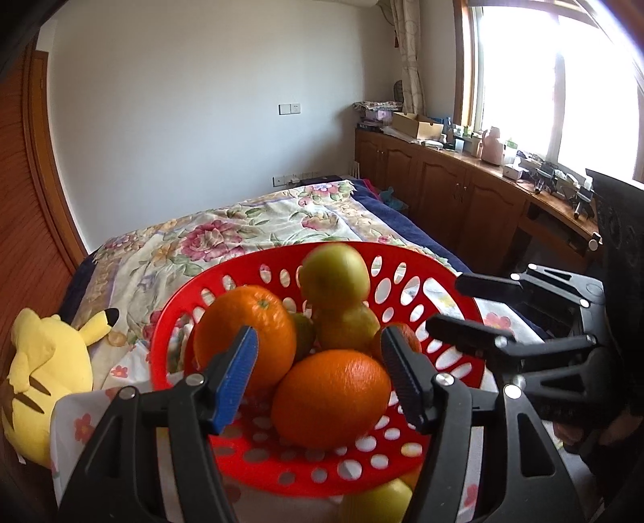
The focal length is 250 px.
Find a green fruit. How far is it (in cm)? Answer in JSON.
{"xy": [334, 274], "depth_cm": 18.5}
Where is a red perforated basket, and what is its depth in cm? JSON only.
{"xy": [280, 460], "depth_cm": 12.5}
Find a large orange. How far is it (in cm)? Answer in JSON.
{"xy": [332, 398], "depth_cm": 14.2}
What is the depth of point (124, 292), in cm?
65.4
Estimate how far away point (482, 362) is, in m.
0.127
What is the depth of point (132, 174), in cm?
133.3
